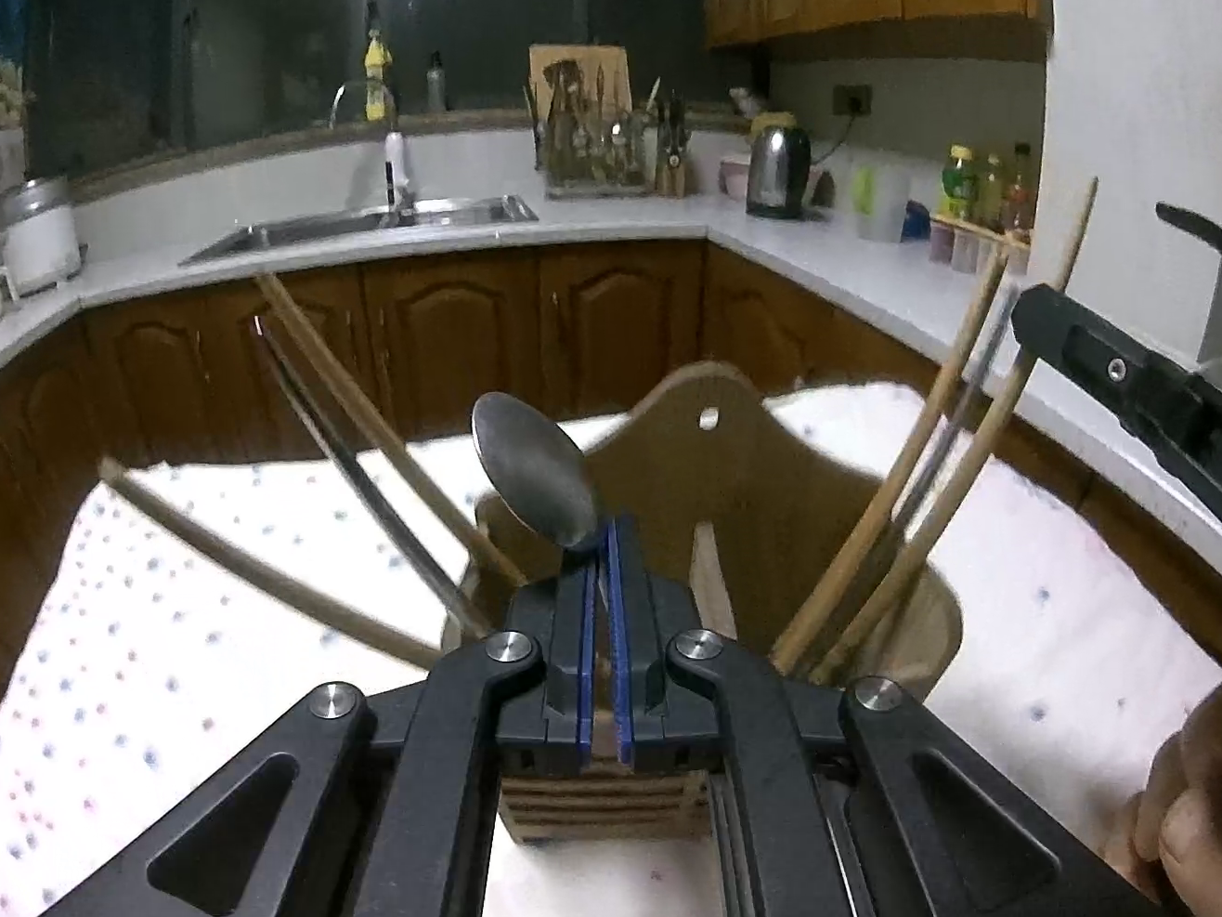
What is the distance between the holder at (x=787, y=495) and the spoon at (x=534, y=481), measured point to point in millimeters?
105
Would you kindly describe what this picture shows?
A gripper is positioned at a wooden utensil holder on a cloth-covered surface, in a kitchen with wooden cabinets and a pale countertop.
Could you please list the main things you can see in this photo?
I can see a gripper, a metal spoon, chopsticks, a wooden utensil holder, a patterned cloth, a sink, a kettle, bottles and wooden cabinets.
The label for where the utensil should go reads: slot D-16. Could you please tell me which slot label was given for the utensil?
Slot D-16.
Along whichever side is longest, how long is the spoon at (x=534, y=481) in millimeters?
37
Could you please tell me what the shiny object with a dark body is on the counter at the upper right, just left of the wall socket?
It is a kettle.
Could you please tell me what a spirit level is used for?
A spirit level is used to check whether a surface is perfectly horizontal or vertical.
